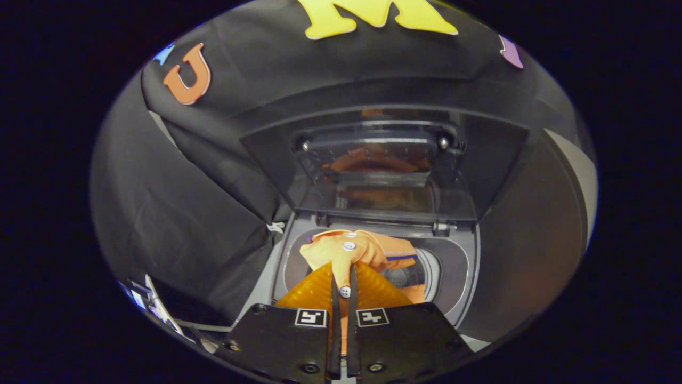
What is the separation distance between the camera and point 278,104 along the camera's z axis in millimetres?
429

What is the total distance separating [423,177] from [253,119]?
1.890ft

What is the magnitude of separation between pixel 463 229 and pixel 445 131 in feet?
0.657

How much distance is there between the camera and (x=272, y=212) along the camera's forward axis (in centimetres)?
106.7

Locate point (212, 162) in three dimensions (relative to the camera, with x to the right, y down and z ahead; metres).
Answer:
(-0.656, -0.176, 0.638)

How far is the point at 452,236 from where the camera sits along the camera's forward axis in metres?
0.236

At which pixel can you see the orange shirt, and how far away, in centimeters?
(357, 250), 14.4 centimeters

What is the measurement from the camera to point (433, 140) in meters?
0.143

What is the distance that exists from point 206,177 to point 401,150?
0.893 meters

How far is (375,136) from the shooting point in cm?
15.6

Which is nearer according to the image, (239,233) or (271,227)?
(239,233)

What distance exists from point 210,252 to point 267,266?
47.4 centimetres

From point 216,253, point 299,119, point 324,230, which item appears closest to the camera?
point 299,119

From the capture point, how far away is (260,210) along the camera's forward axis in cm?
100.7

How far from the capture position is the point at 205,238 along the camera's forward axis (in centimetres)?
68.9

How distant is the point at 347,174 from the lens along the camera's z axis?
215 millimetres

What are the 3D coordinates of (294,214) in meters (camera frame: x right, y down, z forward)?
(-0.112, 0.050, 0.361)

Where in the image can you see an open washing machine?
(463, 277)

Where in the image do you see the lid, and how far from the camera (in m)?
(373,170), 0.198 m
